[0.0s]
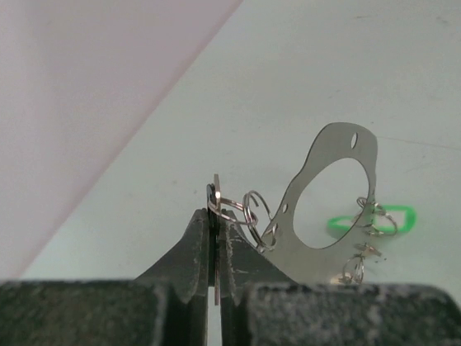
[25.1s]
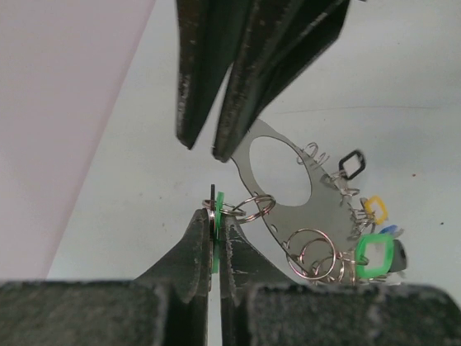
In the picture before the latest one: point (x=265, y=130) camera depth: 477 mm
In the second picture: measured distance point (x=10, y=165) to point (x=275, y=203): 486 mm
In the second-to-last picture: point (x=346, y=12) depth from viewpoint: 527 mm
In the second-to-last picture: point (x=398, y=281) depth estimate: 289 mm
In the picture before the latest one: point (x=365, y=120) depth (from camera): 398 mm
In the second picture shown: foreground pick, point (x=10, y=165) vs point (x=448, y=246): point (x=448, y=246)
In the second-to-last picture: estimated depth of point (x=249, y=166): 454 mm
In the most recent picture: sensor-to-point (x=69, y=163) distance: 696 mm
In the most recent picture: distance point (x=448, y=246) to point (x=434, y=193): 49 mm
